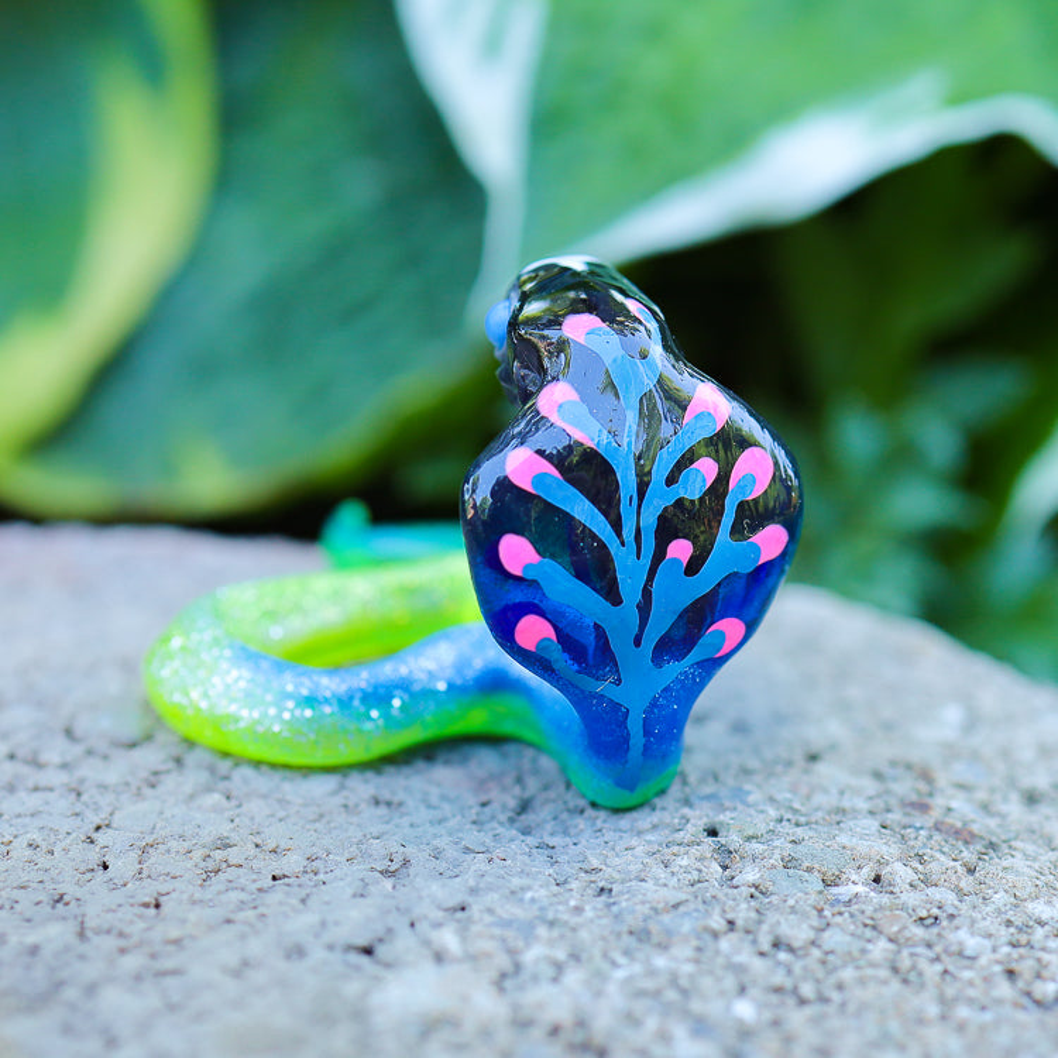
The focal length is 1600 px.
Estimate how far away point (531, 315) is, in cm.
11.4
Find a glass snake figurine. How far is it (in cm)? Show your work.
Pixel: (552, 569)
Opposite edges: (225, 749), (766, 428)
Apparent span = sqrt((766 - 225)^2 + (749 - 428)^2) = 629 px
Real span: about 4.4 cm
Distance = focal length * real span / apparent span = 1600 * 4.4 / 629 = 11.2 cm
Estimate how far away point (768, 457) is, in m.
0.110
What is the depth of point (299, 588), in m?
0.139
